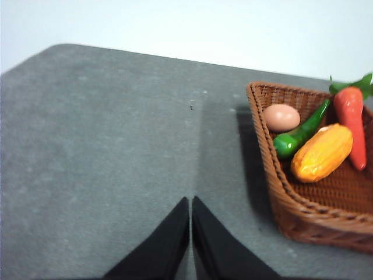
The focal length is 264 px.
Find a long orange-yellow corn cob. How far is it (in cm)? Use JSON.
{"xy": [322, 152], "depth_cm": 30.9}
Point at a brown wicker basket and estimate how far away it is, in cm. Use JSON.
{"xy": [303, 218], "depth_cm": 21.2}
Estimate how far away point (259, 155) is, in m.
0.384
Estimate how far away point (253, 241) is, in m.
0.259
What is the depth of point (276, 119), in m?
0.400
